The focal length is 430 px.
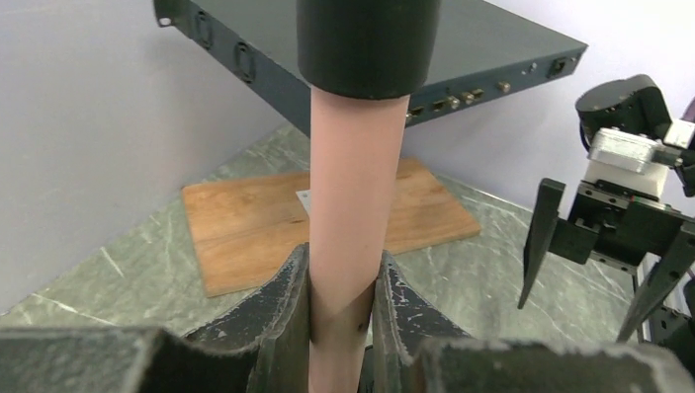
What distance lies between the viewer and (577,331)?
57.3cm

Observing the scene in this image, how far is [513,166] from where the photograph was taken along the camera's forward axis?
0.82 m

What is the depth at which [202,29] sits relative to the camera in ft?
1.43

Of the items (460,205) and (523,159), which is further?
(523,159)

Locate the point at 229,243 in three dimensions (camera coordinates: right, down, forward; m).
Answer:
(-0.162, 0.065, 0.596)

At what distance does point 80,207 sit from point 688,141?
0.66 metres

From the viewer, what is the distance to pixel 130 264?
1.837 feet

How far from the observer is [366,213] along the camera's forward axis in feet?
0.34

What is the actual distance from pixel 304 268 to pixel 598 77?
0.73 metres

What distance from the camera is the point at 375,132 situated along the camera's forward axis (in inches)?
3.62

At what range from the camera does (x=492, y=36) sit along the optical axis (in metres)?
0.52

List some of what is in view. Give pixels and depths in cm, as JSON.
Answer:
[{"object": "black collar", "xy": [371, 26], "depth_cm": 7.6}]

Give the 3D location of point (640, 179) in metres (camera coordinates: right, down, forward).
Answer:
(0.245, -0.014, 0.344)

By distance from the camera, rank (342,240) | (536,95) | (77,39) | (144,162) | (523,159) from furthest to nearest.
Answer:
(523,159)
(536,95)
(144,162)
(77,39)
(342,240)

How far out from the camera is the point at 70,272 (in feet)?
1.77

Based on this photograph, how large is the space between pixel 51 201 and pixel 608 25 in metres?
0.80

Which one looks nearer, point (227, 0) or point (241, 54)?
point (241, 54)

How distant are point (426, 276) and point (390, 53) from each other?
566 mm
